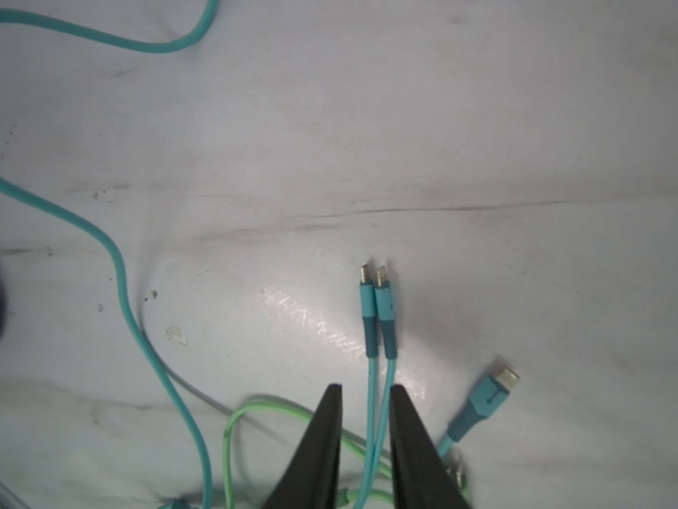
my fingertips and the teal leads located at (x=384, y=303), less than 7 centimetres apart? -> yes
